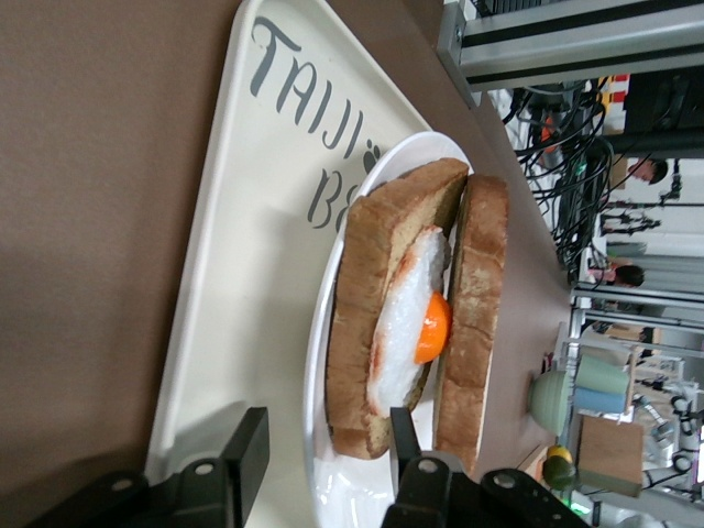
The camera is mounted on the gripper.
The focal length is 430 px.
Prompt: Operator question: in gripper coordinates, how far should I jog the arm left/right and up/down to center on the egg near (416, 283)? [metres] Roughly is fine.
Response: Shift 0.03 metres to the right and 0.06 metres up.

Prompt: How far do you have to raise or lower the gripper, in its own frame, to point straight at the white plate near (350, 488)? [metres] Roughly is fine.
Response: It's 0.05 metres down in the gripper's frame.

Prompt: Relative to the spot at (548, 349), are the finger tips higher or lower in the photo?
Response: The finger tips are lower in the photo.

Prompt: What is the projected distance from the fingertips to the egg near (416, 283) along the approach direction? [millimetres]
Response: Still 13 millimetres.

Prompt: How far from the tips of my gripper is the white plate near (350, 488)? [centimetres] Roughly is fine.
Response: Looks like 6 centimetres.

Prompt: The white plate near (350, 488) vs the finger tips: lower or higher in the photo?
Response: The white plate near (350, 488) is lower in the photo.

